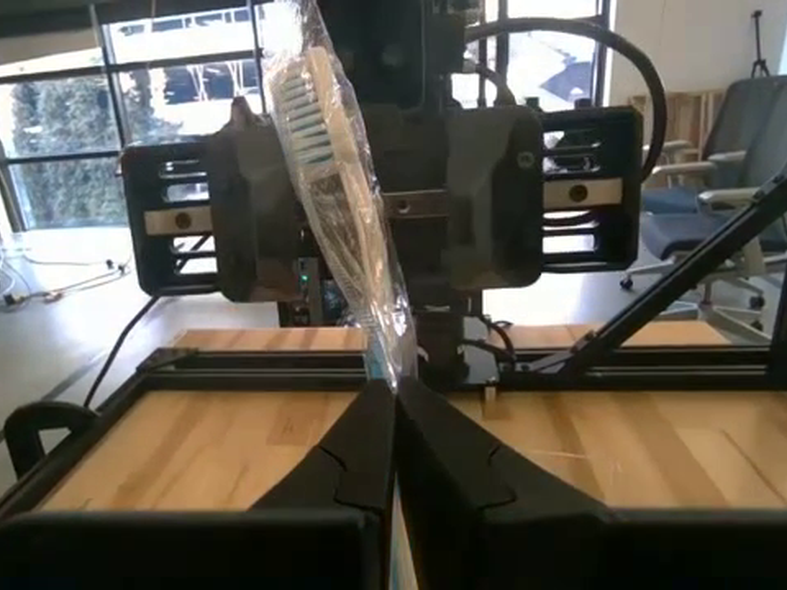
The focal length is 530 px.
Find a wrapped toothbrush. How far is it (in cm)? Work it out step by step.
Location: (343, 177)
Endpoints: (302, 203), (377, 178)
Apparent size = √((377 − 302)² + (203 − 178)²) = 79 px
Physical size ≈ 1.7 cm
Distance from the camera = focal length × physical size ÷ apparent size = 530 × 1.7 ÷ 79 = 11.4 cm
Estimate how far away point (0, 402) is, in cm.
243.8
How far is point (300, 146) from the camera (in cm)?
11.8
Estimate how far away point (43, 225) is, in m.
4.918
